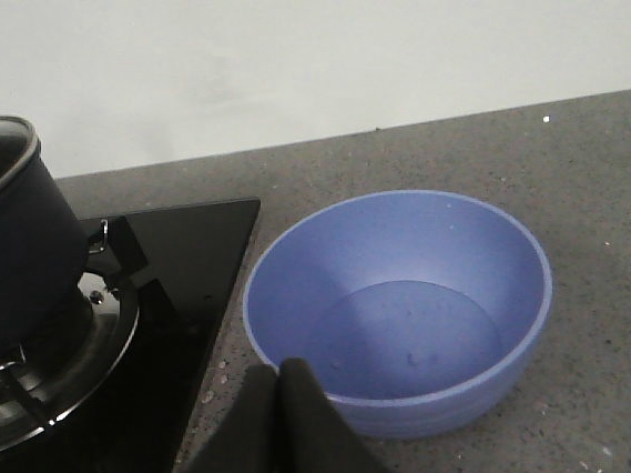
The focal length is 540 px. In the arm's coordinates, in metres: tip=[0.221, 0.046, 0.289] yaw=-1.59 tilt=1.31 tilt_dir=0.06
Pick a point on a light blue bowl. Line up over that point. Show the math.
Light blue bowl: pixel (410, 294)
Spot straight below the gripper: below the picture
Gap right in the picture ~ 0.046 m
Gap up in the picture ~ 0.178 m
Picture right, in the arm's axes = (cos(yaw), sin(yaw)) = (cos(-1.59), sin(-1.59)) = (-0.019, -1.000)
Picture up, in the arm's axes = (-sin(yaw), cos(yaw)) = (1.000, -0.019)
Move = gap right * picture right + gap up * picture up = 0.046 * (-0.019, -1.000) + 0.178 * (1.000, -0.019) = (0.177, -0.049) m
Goal = tip + move = (0.221, 0.046) + (0.177, -0.049) = (0.398, -0.003) m
Length of the move = sqrt(0.177**2 + (-0.049)**2) = 0.184 m
Lined up before moving (within 0.02 m)? 0.184 >= 0.02, so no
